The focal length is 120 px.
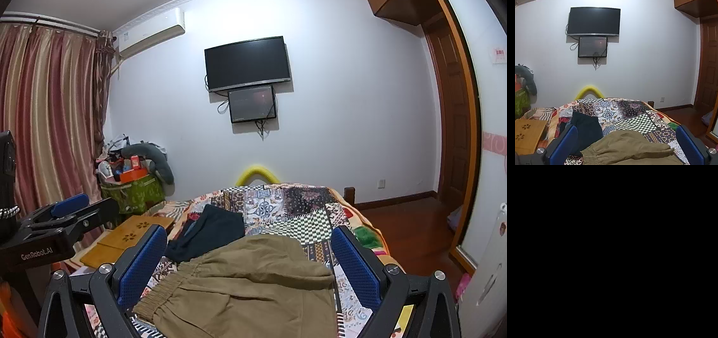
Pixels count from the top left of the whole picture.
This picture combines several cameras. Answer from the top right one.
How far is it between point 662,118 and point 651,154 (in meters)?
0.401

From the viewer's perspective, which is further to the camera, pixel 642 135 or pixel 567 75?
pixel 567 75

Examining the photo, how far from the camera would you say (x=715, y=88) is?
1.615m

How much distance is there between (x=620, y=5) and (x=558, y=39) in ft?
3.418

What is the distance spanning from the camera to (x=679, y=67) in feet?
6.622

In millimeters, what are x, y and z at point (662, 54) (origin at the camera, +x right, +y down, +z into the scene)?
(765, -487, 1875)

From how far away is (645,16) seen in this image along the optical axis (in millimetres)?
1674

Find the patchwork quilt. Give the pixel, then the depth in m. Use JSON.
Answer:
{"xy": [626, 110], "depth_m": 0.902}

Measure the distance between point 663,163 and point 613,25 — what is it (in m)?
1.653

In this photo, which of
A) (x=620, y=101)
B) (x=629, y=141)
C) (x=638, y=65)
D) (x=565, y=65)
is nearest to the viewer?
(x=629, y=141)

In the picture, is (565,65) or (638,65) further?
(638,65)

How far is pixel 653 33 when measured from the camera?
1.764 metres

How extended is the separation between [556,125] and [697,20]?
2985 mm

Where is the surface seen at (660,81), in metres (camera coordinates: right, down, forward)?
(0.781, -0.018, 1.977)

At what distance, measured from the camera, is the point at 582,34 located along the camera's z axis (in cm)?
147.8

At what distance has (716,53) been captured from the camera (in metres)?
1.546

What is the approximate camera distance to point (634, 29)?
1681mm

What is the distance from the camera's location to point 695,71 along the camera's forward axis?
2.140 meters
